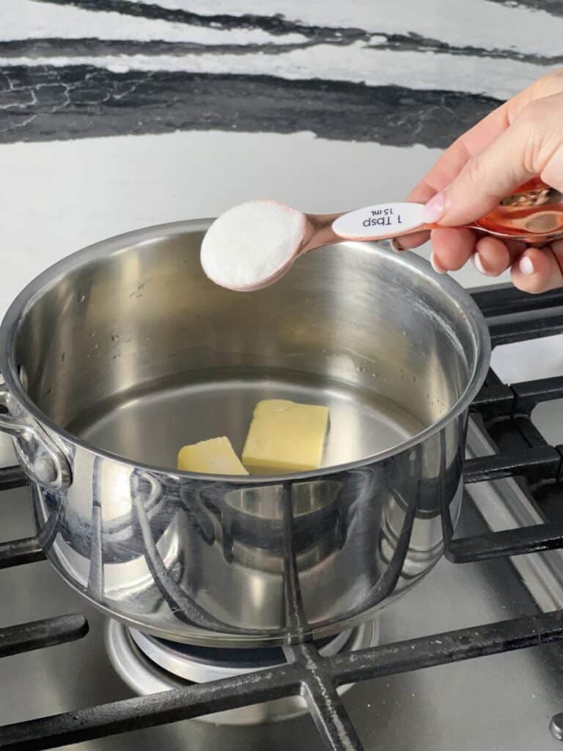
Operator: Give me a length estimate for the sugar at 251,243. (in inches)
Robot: Roughly 1.9 in
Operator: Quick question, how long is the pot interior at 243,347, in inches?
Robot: Roughly 8.5 in
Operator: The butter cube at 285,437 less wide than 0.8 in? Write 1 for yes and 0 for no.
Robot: 0
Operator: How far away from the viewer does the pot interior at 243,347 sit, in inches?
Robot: Roughly 29.8 in
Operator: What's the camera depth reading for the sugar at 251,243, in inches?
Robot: Roughly 25.6 in
